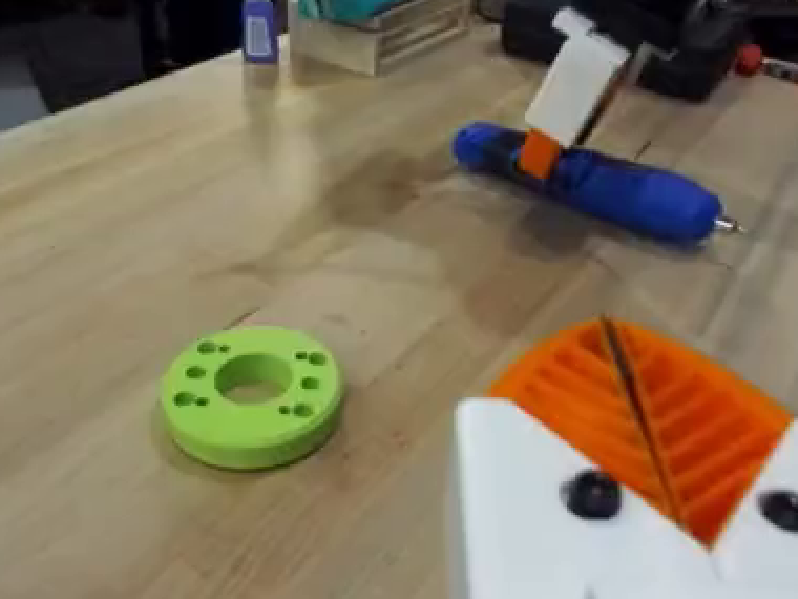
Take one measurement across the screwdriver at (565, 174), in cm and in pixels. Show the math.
Real size ≈ 23.0 cm
Opposite edges: (454, 140), (743, 229)
Size in pixels = √((743 − 454)² + (229 − 140)²) = 302 px
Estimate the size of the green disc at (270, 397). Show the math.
Real size ≈ 8.7 cm
Opposite edges: (160, 397), (341, 397)
Size in pixels = 341 − 160 = 181 px
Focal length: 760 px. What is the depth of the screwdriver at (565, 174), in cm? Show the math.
Depth = focal length × real size ÷ size in pixels = 760 × 23.0 ÷ 302 = 57.9 cm
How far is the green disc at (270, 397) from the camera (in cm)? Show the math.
Depth = focal length × real size ÷ size in pixels = 760 × 8.7 ÷ 181 = 36.5 cm
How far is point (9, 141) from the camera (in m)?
0.608
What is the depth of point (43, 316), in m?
0.443
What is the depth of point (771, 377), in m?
0.446
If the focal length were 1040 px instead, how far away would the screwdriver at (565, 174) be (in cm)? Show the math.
Depth = focal length × real size ÷ size in pixels = 1040 × 23.0 ÷ 302 = 79.2 cm
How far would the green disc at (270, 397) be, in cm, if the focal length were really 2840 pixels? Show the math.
Depth = focal length × real size ÷ size in pixels = 2840 × 8.7 ÷ 181 = 136.5 cm
